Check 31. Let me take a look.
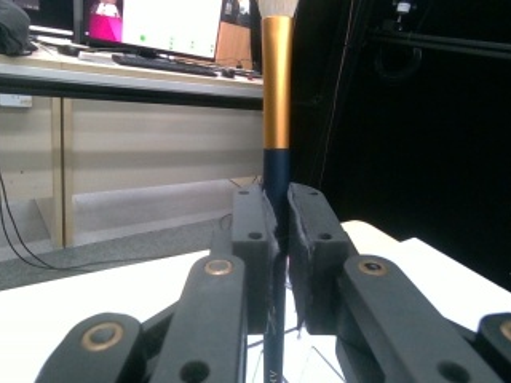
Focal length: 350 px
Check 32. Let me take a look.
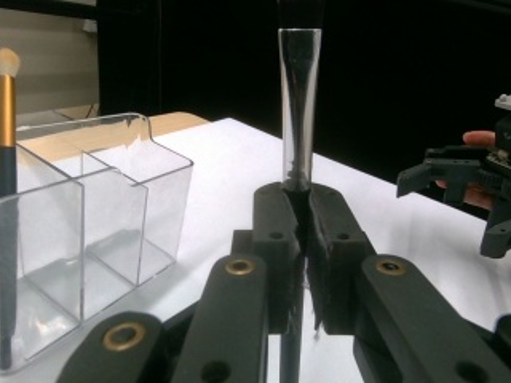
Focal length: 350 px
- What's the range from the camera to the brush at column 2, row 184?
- 0.17 m
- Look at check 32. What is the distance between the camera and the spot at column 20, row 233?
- 0.14 m
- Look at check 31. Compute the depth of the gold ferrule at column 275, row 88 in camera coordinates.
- 0.08 m
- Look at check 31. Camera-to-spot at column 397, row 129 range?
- 1.29 m
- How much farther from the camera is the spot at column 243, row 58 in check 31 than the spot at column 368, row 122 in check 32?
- 0.97 m
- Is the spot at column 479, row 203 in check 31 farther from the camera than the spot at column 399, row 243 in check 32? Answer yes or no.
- yes
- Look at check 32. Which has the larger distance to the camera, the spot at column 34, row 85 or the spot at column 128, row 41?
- the spot at column 34, row 85
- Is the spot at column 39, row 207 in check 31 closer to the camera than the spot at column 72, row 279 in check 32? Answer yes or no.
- no
